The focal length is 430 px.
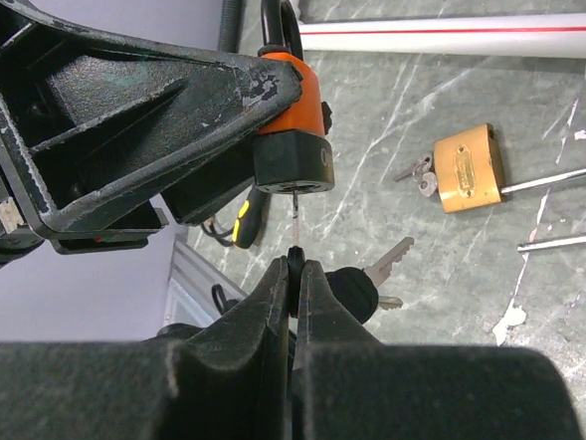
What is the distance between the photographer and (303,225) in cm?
46.9

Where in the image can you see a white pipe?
[533, 38]

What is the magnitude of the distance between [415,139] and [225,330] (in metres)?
0.308

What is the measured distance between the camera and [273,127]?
133mm

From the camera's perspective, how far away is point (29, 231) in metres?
0.131

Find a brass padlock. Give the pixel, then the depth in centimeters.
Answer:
(468, 167), 30.0 centimeters

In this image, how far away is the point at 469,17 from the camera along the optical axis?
295mm

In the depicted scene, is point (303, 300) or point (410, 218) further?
point (410, 218)

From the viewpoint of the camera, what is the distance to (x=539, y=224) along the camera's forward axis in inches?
10.89

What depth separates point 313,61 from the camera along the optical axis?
45.8cm

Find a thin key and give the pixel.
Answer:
(294, 225)

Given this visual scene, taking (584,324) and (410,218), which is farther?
(410,218)

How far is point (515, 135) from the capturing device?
0.289 metres

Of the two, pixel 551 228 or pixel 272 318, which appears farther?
pixel 551 228

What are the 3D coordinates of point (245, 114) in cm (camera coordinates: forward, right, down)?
(12.8, -1.4, -3.1)

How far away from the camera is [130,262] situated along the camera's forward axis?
0.691 metres

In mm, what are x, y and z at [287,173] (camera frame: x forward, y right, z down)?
(132, -2, -14)

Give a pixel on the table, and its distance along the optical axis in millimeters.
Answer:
(582, 96), 256 millimeters

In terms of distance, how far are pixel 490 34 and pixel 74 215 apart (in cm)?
27.4

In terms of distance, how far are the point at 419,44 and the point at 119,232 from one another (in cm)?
26.8

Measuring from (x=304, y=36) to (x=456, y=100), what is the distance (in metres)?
0.180
